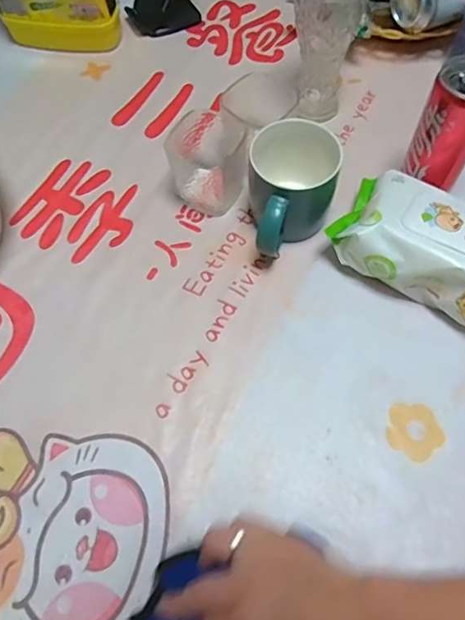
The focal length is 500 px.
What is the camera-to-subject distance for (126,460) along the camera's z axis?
1.376 ft

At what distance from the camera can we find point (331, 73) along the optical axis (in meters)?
0.53

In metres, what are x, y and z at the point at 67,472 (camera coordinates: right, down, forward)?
(-0.132, 0.130, 0.417)

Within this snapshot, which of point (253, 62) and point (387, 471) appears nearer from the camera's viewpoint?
point (387, 471)

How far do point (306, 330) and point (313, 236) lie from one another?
0.333ft

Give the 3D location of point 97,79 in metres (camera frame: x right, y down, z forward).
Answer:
(-0.170, -0.291, 0.624)

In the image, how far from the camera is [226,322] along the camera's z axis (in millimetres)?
469

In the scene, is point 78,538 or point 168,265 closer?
point 78,538

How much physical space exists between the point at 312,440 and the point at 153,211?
0.920 feet

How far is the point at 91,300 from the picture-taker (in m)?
0.48

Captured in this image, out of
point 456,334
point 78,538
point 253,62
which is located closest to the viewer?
point 78,538

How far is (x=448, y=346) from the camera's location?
1.485 feet

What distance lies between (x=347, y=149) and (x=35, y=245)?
0.35 metres

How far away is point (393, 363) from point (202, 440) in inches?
7.09

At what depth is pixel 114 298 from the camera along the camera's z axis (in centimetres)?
48.4

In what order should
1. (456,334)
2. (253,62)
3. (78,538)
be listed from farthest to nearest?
(253,62) → (456,334) → (78,538)

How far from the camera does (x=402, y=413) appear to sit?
0.43 m

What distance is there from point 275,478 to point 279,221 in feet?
0.71

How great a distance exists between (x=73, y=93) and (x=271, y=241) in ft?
1.15

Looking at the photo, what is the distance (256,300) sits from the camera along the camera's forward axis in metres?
0.48

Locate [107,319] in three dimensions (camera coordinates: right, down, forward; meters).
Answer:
(-0.117, 0.008, 0.475)

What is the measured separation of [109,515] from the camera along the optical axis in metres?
0.40

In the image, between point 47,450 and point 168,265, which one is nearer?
point 47,450
